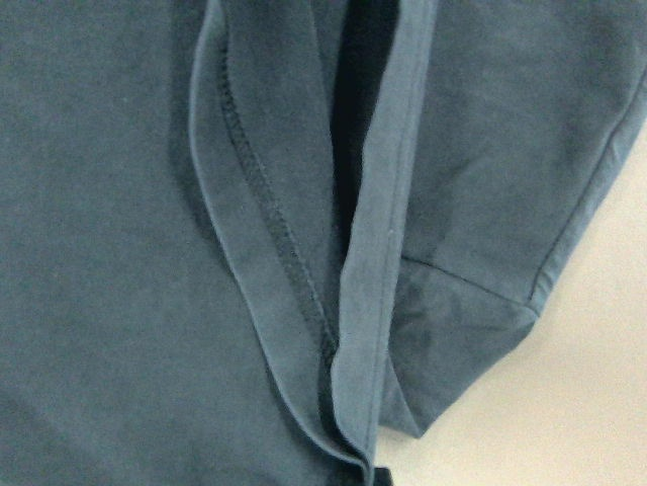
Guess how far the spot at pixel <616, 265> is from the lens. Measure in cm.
19.3 cm
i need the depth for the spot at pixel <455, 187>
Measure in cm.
18.3 cm
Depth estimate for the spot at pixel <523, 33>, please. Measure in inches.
7.3 in
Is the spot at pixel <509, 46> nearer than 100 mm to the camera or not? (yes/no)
no
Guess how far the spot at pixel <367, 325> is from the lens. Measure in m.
0.160 m
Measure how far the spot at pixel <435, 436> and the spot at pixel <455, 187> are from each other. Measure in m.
0.100 m
